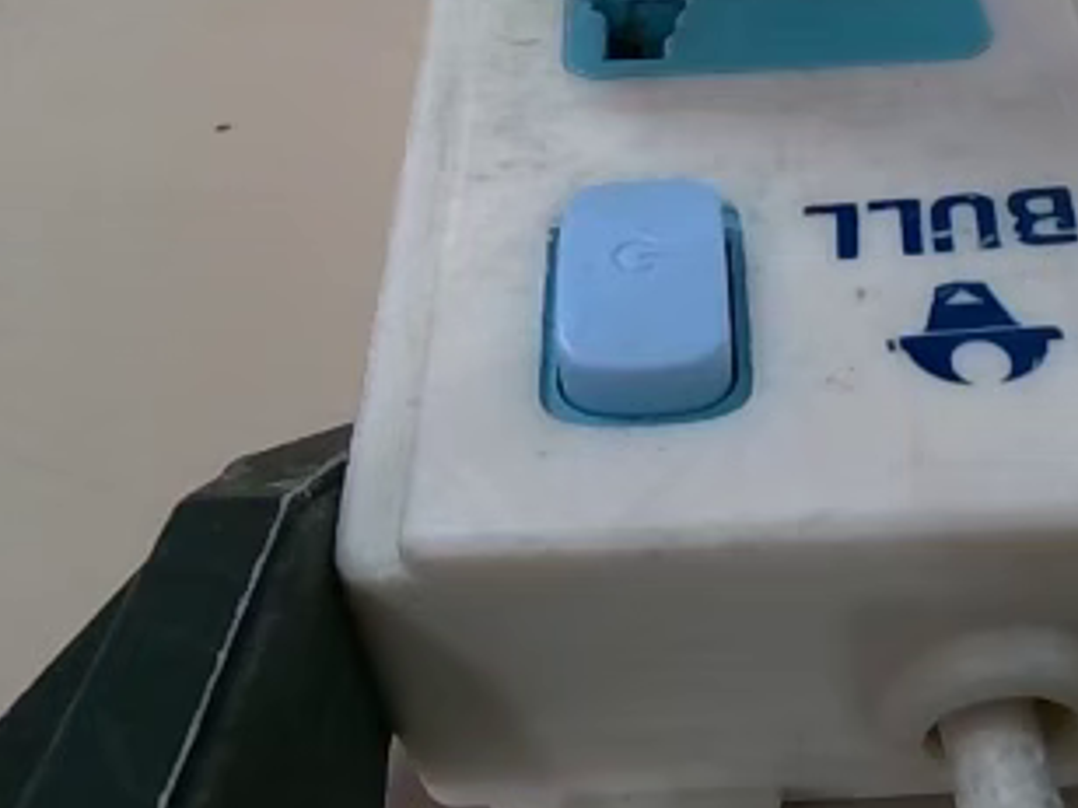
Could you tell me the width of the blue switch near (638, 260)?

About 0.4 inches

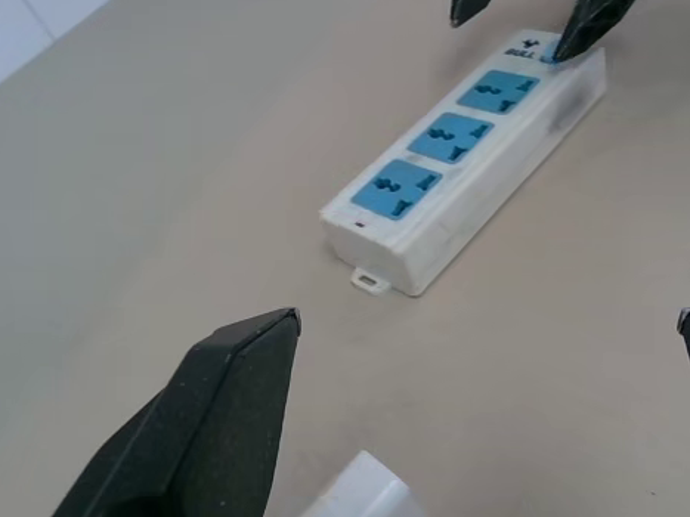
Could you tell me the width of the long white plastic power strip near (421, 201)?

About 2.5 inches

